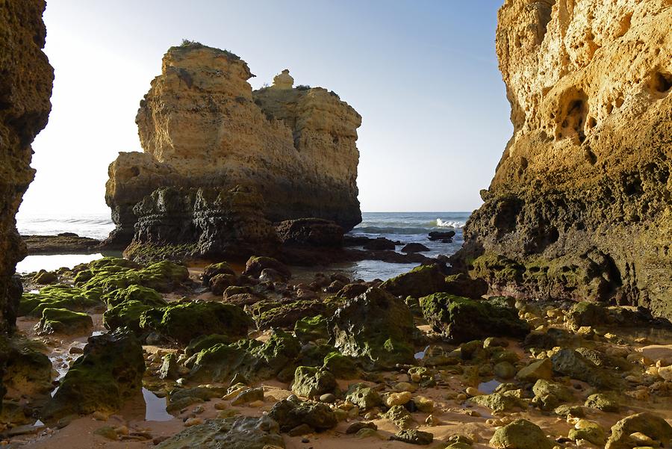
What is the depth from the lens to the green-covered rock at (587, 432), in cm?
331.3
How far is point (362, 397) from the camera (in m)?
4.12
